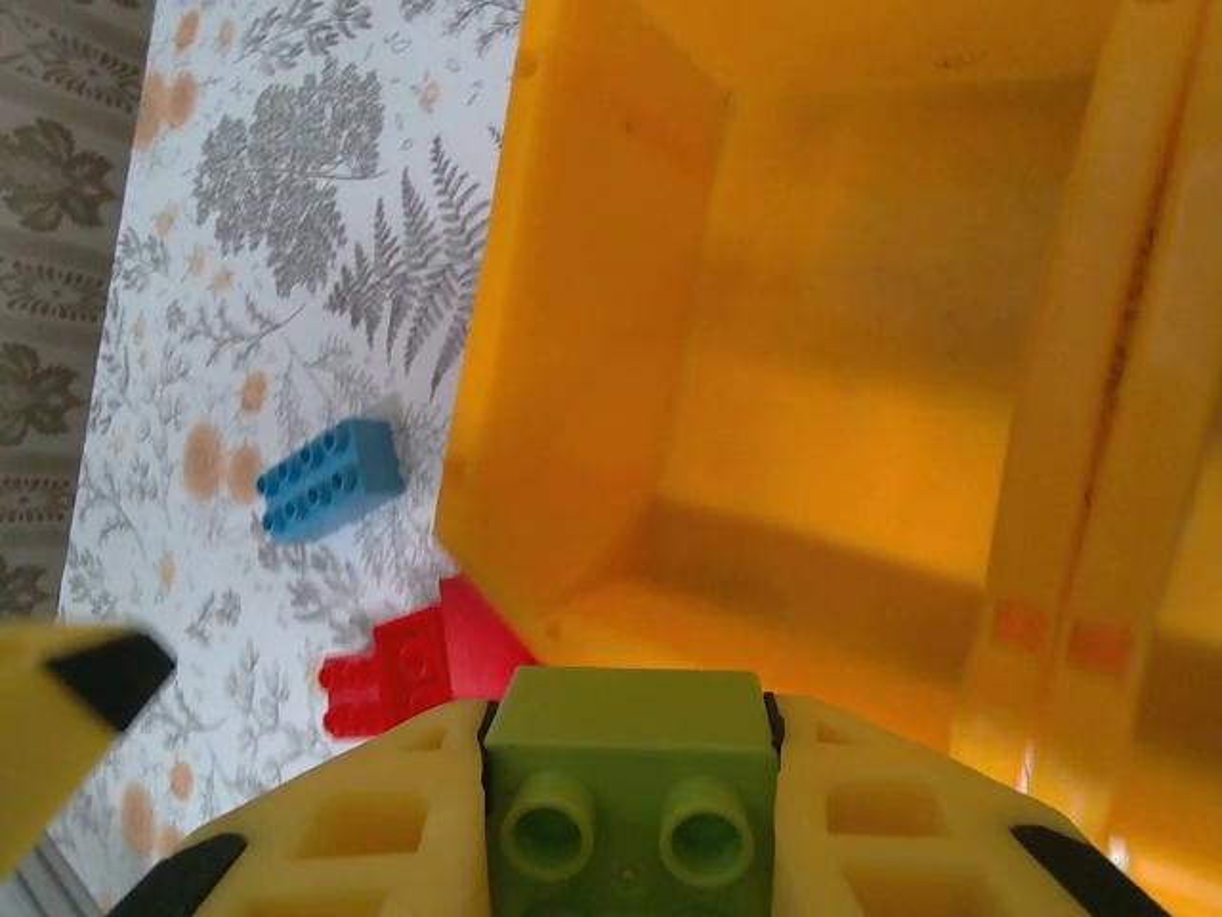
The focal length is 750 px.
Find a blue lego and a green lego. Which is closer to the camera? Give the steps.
Blue lego: at (340, 476), depth ≈ 28.2 cm
Green lego: at (631, 778), depth ≈ 7.9 cm
Comparison: 7.9 < 28.2
Answer: green lego
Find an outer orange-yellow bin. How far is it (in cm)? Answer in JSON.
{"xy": [812, 287], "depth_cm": 19.9}
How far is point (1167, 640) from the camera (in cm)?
15.2
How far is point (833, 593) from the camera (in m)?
0.19
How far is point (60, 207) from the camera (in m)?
0.47
